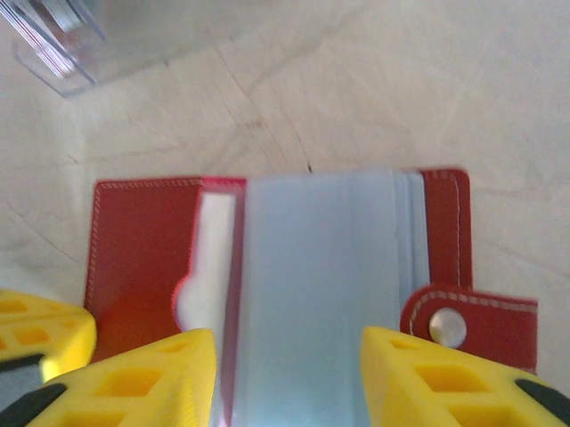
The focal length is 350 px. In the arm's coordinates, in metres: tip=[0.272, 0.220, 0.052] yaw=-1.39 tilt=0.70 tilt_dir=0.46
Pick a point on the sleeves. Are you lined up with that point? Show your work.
Sleeves: pixel (316, 285)
Spot straight below the gripper: (309, 329)
Gap right in the picture ≈ 0.003 m
Gap up in the picture ≈ 0.017 m
Picture right, in the arm's axes = (cos(yaw), sin(yaw)) = (cos(-1.39), sin(-1.39)) = (0.180, -0.984)
Picture up, in the arm's axes = (-sin(yaw), cos(yaw)) = (0.984, 0.180)
Move = gap right · picture right + gap up · picture up = 0.003 · (0.180, -0.984) + 0.017 · (0.984, 0.180) = (0.017, 0.000) m
Target = tip + move = (0.272, 0.220) + (0.017, 0.000) = (0.289, 0.220) m
Distance to move = √(0.017² + 0.000²) = 0.017 m
Lined up (within 0.02 m)? 0.017 < 0.02, so yes
